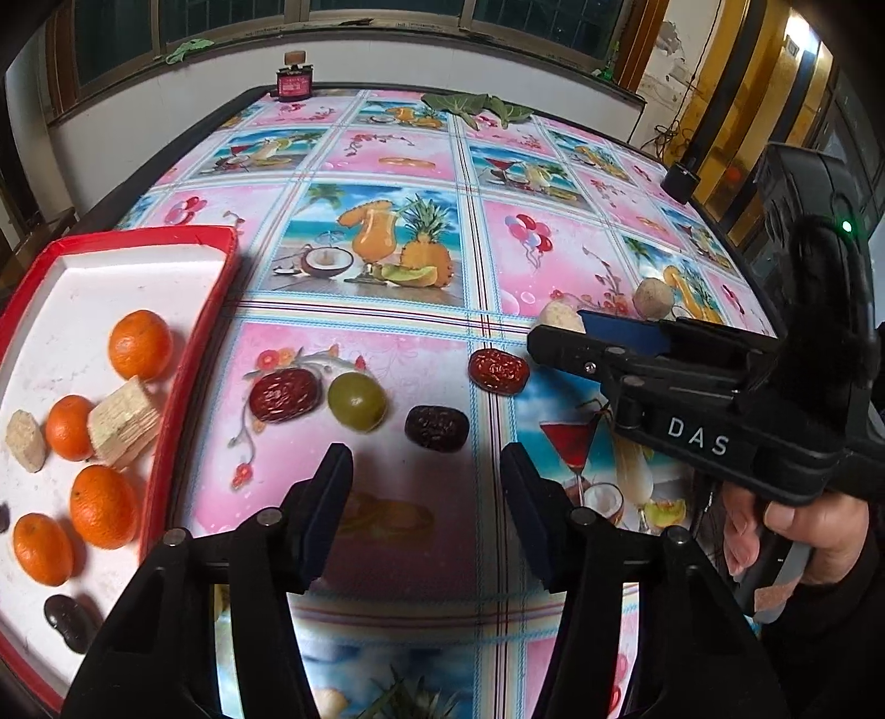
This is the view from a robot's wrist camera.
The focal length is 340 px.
Q: If you packed items into a bag while scanning the picture left to right, would the green round fruit at (x=358, y=400) go in after the red date at (x=502, y=373)?
A: no
Q: To set a cup at the far right of the pair in the image, next to which object should it go, the green round fruit at (x=358, y=400) or the red date at (x=502, y=373)?
A: the red date
